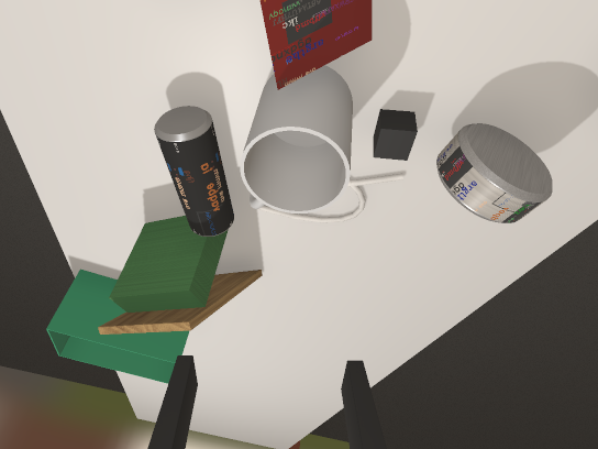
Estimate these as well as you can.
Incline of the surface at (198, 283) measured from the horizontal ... 90°
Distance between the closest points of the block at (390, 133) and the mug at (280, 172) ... 0.02 metres
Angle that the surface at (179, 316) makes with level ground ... 52°
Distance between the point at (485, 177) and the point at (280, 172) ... 0.16 metres
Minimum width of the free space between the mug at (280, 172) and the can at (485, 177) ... 0.08 metres
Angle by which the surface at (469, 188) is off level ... 40°
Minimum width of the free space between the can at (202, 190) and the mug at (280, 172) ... 0.04 metres
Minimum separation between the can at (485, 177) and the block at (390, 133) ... 0.02 metres
